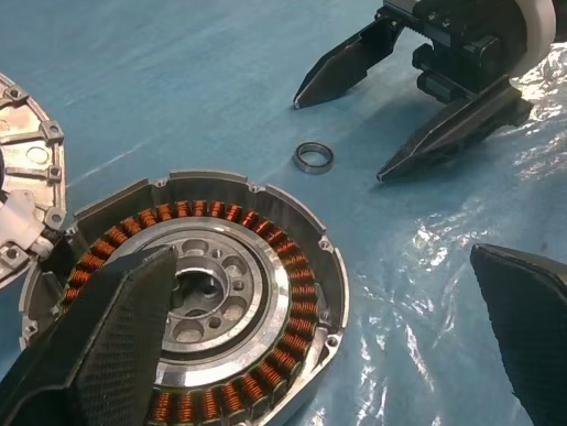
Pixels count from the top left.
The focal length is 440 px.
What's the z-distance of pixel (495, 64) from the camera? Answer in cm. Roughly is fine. That's 21 cm.
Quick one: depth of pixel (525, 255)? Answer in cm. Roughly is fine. Depth: 9 cm.
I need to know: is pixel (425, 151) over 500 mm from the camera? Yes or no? No
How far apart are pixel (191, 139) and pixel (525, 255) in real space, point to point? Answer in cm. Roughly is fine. Somewhere around 17 cm.
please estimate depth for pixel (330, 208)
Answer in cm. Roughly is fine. It's roughly 20 cm from the lens.
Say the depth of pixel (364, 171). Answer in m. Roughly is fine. I'd estimate 0.22 m.
